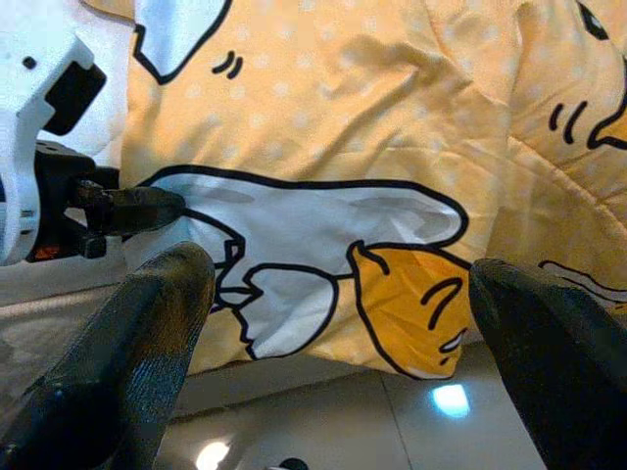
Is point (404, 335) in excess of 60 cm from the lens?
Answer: No.
